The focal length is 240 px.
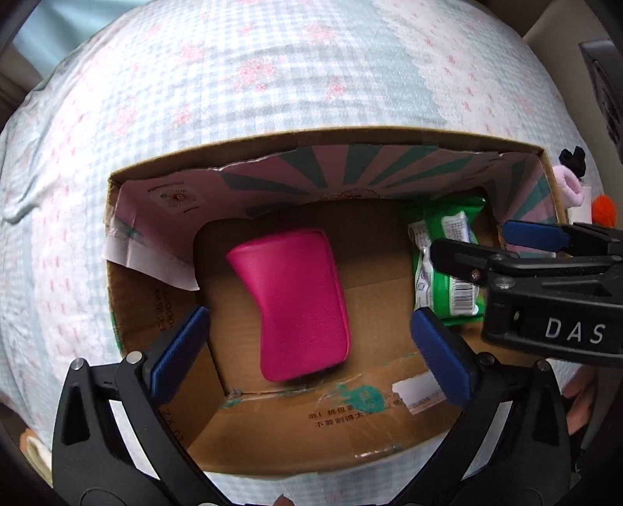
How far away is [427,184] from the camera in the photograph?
164 mm

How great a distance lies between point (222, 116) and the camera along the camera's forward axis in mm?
203

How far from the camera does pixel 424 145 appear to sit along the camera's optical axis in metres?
0.116

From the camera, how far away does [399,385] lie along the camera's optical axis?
0.138m

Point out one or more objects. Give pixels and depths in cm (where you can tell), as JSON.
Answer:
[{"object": "black hair tie", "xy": [572, 160]}, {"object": "orange pompom", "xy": [604, 206]}, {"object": "magenta leather pouch", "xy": [290, 300], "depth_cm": 14.2}, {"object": "pack", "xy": [441, 298], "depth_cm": 16.7}, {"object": "open cardboard box", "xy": [312, 144], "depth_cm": 10.9}]

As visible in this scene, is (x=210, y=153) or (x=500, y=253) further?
(x=210, y=153)

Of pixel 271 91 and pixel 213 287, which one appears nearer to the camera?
pixel 213 287

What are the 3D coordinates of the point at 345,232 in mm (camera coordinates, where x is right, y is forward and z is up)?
(26, 194, 4)

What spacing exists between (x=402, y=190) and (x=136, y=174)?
0.180 meters

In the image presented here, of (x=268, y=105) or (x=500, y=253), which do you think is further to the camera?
(x=268, y=105)

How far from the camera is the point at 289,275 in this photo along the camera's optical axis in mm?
145

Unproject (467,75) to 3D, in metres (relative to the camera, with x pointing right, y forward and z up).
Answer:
(0.226, 0.234, 0.237)

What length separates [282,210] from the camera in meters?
0.188

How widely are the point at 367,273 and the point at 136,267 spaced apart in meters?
0.167

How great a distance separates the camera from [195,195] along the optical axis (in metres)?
0.132

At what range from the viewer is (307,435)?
0.108 metres

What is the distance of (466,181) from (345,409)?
0.662 feet

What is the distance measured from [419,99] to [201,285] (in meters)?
0.294
